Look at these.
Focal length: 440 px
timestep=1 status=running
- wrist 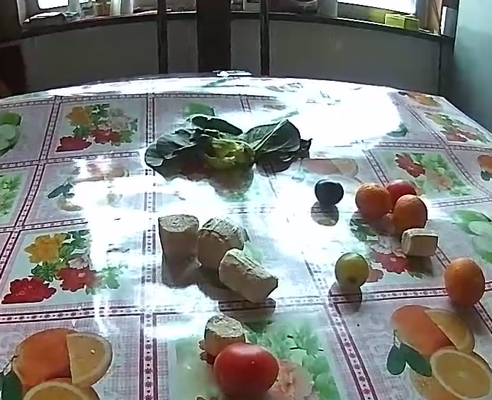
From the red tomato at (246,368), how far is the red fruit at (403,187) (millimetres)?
About 275 millimetres
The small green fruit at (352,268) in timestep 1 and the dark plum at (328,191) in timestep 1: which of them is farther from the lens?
The dark plum
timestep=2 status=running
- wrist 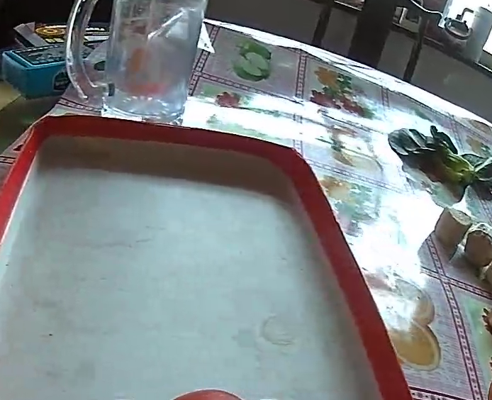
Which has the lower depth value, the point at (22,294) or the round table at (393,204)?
The point at (22,294)
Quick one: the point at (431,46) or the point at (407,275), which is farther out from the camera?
The point at (431,46)
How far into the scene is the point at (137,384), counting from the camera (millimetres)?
About 179 millimetres
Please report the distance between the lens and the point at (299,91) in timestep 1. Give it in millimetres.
About 631 millimetres
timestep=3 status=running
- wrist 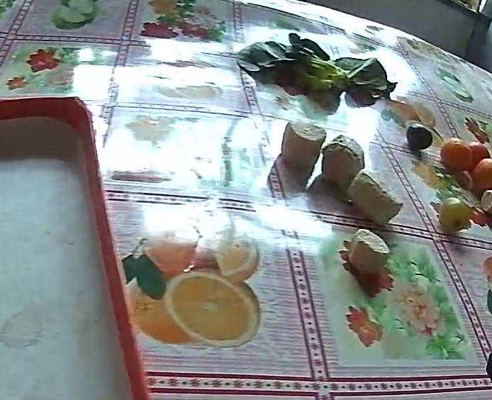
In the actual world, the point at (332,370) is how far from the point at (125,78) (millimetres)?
About 313 millimetres
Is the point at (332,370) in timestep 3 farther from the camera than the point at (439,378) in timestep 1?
No
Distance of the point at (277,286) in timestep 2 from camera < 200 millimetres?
No
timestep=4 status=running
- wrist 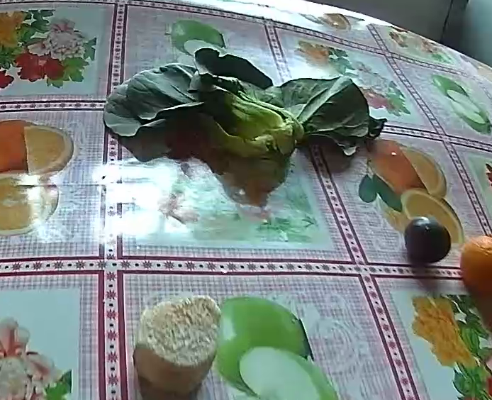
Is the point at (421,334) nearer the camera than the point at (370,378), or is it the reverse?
The point at (370,378)
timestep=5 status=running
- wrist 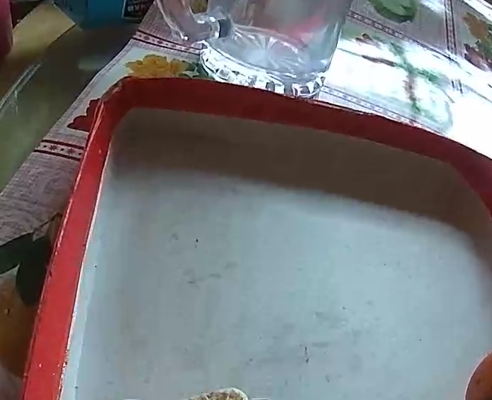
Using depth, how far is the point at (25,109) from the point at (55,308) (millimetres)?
About 147 millimetres
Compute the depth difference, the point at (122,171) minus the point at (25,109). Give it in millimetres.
About -37 millimetres
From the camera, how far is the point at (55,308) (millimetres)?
About 111 millimetres
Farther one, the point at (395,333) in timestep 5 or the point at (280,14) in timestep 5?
The point at (280,14) in timestep 5
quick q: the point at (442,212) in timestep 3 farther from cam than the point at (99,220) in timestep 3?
Yes
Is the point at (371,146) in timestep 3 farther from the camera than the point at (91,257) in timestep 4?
Yes
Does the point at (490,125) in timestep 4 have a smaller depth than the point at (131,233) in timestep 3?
No
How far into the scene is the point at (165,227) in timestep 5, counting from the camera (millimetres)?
About 167 millimetres
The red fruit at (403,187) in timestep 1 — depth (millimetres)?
About 415 millimetres
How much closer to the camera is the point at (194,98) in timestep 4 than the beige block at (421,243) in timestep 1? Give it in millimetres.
75 millimetres
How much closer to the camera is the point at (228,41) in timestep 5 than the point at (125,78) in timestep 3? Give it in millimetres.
152 millimetres
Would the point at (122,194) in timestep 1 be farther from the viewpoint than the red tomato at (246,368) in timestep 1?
Yes
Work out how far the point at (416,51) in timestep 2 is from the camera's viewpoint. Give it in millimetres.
About 1523 millimetres
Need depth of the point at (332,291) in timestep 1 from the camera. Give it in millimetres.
About 309 millimetres
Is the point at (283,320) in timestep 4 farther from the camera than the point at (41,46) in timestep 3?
No
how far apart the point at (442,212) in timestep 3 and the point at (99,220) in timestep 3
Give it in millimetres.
About 254 millimetres
